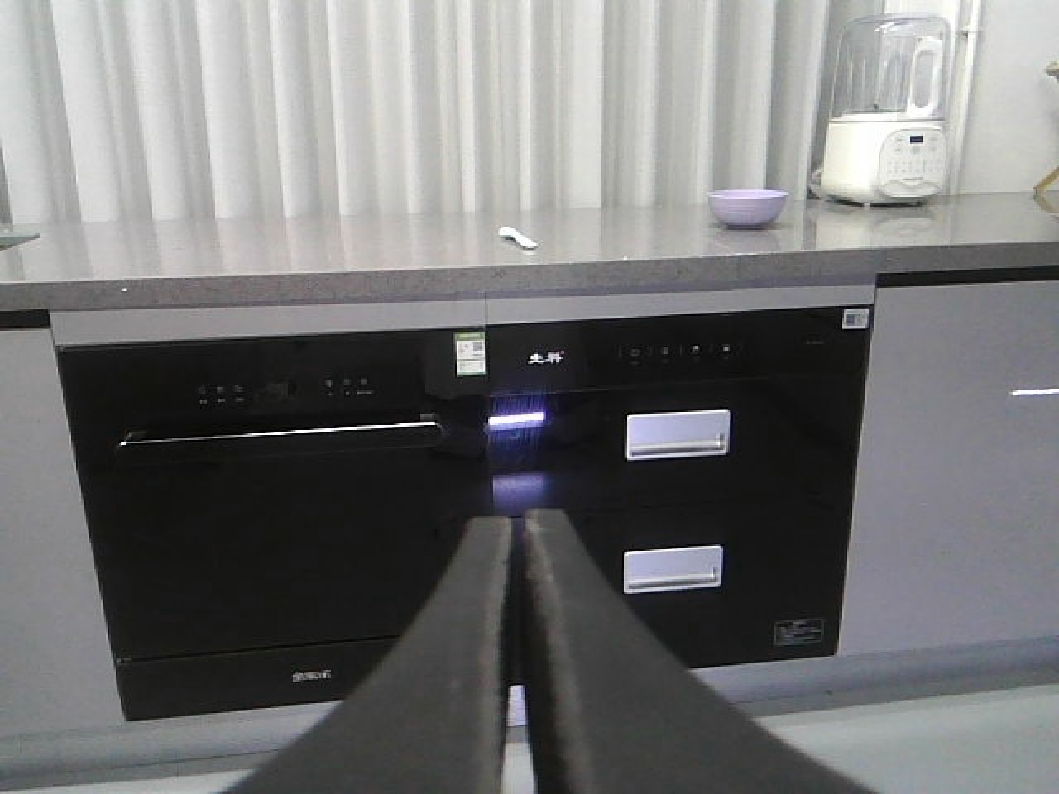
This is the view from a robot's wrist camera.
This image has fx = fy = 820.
- Determine the physical width of the black oven seen at (x=282, y=488).
A. 1.85 meters
B. 1.03 meters
C. 0.57 meters
- C. 0.57 meters
- Looking at this photo, what's the depth of the black oven seen at (x=282, y=488)?
A. 1.20 meters
B. 2.56 meters
- A. 1.20 meters
- What's the range from the camera to the bowl?
A. 1.37 meters
B. 0.38 meters
C. 0.72 meters
- A. 1.37 meters
- Please compute the straight-line distance between the white blender seen at (x=884, y=148) and the bowl seen at (x=752, y=207).
A. 0.20 meters
B. 0.42 meters
- B. 0.42 meters
